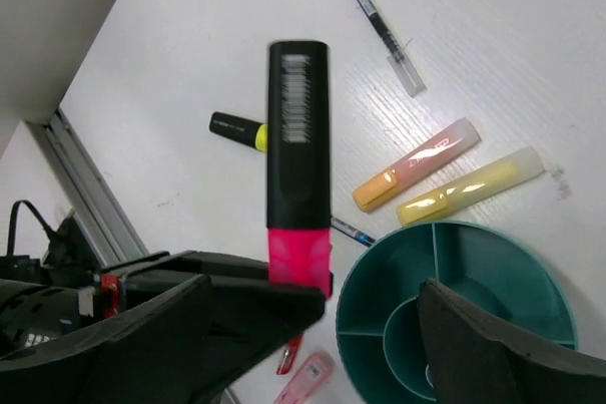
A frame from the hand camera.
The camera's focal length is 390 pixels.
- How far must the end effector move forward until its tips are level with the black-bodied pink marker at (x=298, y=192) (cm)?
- 3.2 cm forward.
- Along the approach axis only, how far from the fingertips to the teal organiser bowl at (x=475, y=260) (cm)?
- The teal organiser bowl at (x=475, y=260): 10.0 cm.
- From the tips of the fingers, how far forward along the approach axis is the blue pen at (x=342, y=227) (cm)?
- 16.5 cm ahead.
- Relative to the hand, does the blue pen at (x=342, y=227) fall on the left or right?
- Right for the blue pen at (x=342, y=227).
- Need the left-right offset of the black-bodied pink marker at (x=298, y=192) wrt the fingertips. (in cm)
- 0.6 cm to the left.
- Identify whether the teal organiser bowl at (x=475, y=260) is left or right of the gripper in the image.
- For the teal organiser bowl at (x=475, y=260), it's right.
